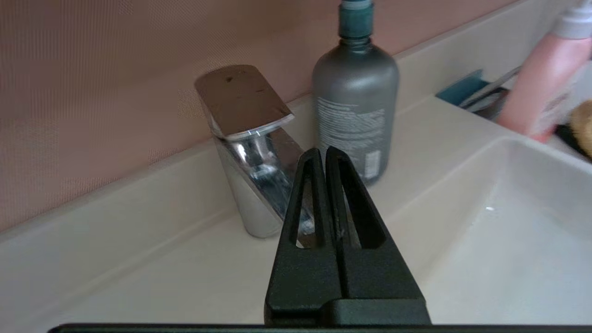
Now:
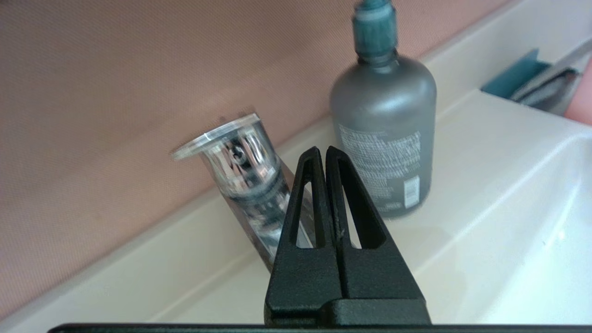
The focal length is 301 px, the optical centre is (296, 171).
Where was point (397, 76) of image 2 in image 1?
[370, 59]
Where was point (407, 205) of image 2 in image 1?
[367, 177]
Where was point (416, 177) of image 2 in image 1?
[377, 152]
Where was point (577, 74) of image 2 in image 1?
[508, 91]
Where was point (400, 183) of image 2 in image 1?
[363, 155]
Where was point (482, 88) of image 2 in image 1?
[436, 94]
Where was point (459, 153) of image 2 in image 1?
[413, 142]
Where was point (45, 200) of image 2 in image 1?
[46, 128]
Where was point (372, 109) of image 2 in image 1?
[347, 84]
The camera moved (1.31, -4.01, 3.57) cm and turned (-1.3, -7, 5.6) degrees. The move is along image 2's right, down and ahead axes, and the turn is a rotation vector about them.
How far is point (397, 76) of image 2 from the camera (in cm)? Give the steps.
In image 1: (370, 59)
Lens distortion: small
With the camera's turn undone = (370, 59) rotated by (1.3, 7, -5.6) degrees = (399, 38)
Parallax in y = 38 − 76 = -38 px
Pixels from centre = 38 − 171 = -133 px
Depth = (focal length × move down − pixels from centre × move ahead) ÷ parallax = (301 × (-4.01) − (-133) × 3.57) ÷ (-38) = (-1207.01 − (-474.81)) ÷ (-38) = -732.2 ÷ (-38) = 19.3 cm
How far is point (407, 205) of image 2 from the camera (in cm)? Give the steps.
In image 1: (367, 177)
Lens distortion: small
With the camera's turn undone = (367, 177) rotated by (1.3, 7, -5.6) degrees = (407, 161)
Parallax in y = 161 − 205 = -44 px
Pixels from centre = 161 − 171 = -10 px
Depth = (focal length × move down − pixels from centre × move ahead) ÷ parallax = (301 × (-4.01) − (-10) × 3.57) ÷ (-44) = (-1207.01 − (-35.7)) ÷ (-44) = -1171.31 ÷ (-44) = 26.6 cm
